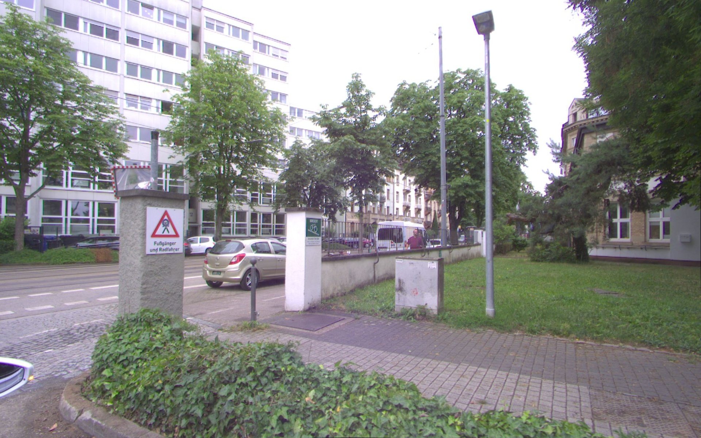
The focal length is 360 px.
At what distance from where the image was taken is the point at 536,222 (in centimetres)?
1689

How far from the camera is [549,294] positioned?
26.6 ft

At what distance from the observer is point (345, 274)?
803 cm

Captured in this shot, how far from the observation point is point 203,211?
39401mm

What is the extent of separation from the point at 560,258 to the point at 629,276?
20.0 feet

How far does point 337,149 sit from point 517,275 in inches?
342

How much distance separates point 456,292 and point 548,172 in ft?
40.0

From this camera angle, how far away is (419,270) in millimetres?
6159

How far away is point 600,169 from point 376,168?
971 centimetres

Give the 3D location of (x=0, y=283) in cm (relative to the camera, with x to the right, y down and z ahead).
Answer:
(-1076, 170, 1101)

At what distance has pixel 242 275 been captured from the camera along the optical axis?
33.3 ft

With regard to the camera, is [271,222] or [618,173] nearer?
[618,173]

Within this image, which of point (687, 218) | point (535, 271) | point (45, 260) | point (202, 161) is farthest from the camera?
point (202, 161)

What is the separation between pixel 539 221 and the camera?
16.6 m

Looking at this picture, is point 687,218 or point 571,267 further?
point 687,218

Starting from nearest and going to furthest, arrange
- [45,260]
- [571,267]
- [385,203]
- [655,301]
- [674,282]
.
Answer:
[655,301], [674,282], [571,267], [45,260], [385,203]

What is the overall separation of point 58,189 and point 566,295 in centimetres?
3622

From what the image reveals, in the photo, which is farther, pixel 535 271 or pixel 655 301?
pixel 535 271

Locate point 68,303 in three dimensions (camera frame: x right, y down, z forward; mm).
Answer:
(-6584, 1754, 8364)

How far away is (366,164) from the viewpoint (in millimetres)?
17093

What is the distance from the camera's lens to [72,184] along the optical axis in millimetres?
30049

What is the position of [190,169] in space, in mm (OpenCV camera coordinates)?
(-15708, -5249, 35030)

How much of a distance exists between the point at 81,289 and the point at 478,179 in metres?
25.4
